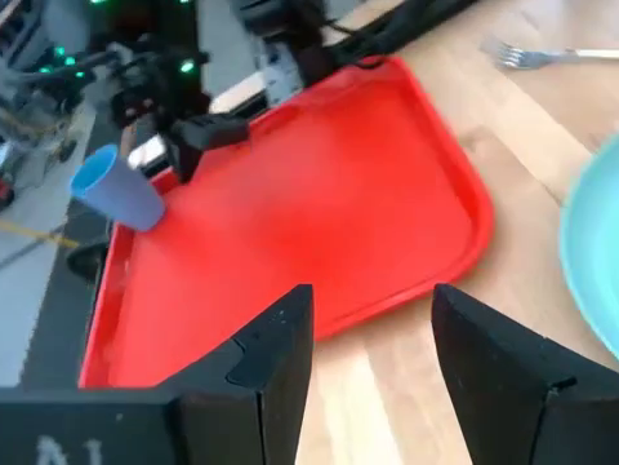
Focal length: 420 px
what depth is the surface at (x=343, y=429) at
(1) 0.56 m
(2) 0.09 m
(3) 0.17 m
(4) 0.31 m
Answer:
4
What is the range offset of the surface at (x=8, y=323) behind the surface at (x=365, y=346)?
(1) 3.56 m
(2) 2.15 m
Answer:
2
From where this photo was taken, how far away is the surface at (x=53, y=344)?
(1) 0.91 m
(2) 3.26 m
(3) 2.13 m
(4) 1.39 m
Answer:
3
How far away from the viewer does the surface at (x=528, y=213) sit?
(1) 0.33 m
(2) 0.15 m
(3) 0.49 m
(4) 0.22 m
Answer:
1
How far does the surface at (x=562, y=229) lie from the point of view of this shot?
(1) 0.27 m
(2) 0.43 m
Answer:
1
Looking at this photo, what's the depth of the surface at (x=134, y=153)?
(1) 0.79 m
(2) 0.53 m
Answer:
1
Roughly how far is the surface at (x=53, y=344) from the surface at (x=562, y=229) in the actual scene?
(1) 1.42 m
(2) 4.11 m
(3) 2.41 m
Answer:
3
